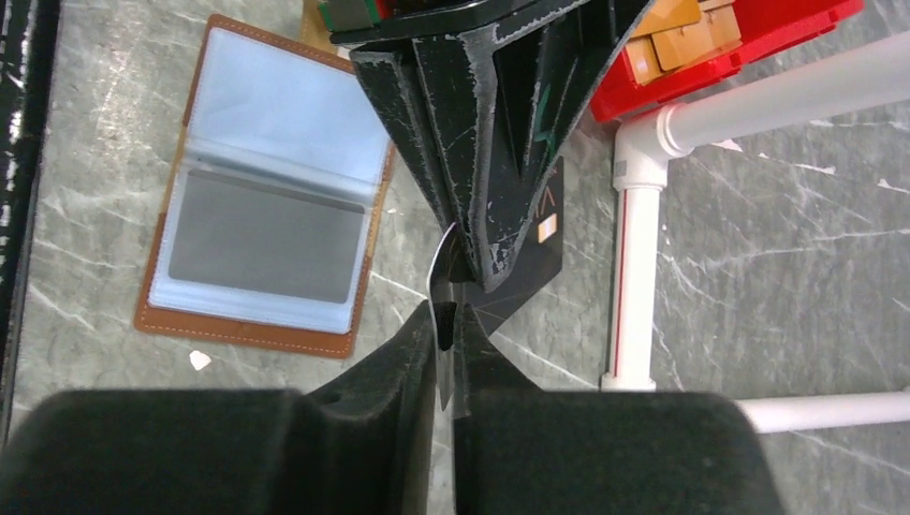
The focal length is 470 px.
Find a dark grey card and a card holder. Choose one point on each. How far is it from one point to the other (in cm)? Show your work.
Dark grey card: pixel (266, 238), depth ≈ 23.8 cm
Card holder: pixel (257, 274), depth ≈ 23.5 cm
Offset across the image ≈ 1.8 cm
Depth offset = 23.8 - 23.5 = 0.3 cm
Straight-line distance = sqrt(offset across the image^2 + depth offset^2) = sqrt(1.8^2 + 0.3^2) = 1.8 cm
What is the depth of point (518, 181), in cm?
14.1
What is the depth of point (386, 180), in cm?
26.3
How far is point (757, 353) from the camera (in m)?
0.372
